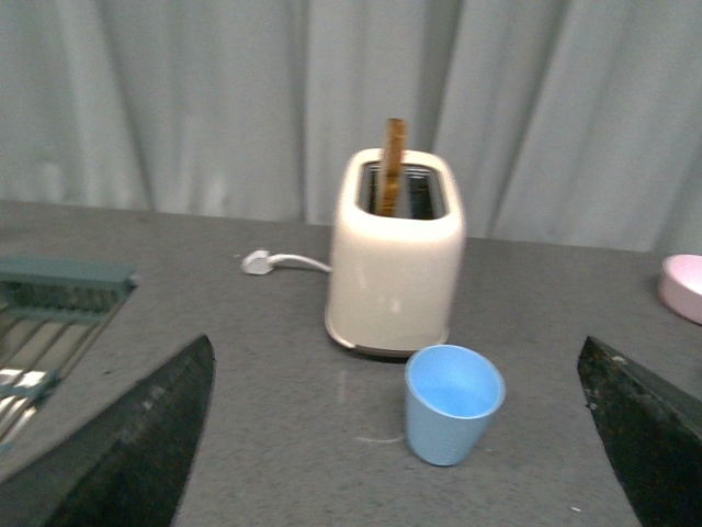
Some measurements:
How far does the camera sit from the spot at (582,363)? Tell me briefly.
9.7 cm, roughly.
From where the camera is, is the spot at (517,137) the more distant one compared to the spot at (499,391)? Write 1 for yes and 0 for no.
1
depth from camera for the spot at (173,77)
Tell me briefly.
62.9 cm, roughly.
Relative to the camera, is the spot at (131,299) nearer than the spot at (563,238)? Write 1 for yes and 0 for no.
1
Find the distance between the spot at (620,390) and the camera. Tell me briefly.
Looks like 8.4 cm.
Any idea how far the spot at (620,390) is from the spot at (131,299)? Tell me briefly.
57.1 cm
